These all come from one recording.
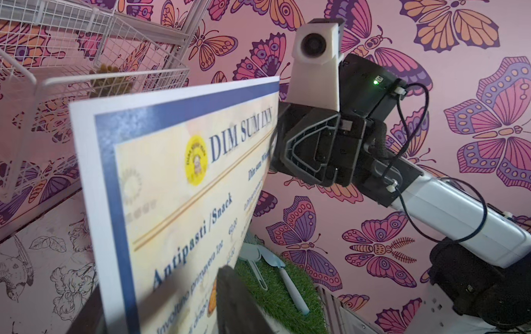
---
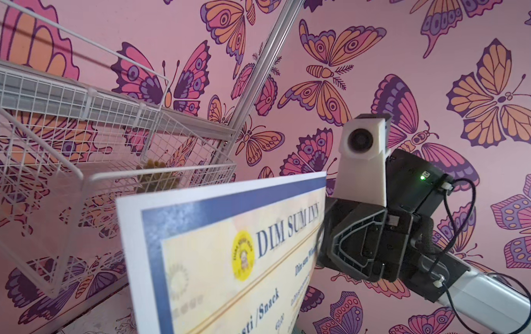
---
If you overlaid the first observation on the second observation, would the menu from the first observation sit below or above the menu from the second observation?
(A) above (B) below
A
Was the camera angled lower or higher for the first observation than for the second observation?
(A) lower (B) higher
A
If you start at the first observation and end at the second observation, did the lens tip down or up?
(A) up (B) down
A
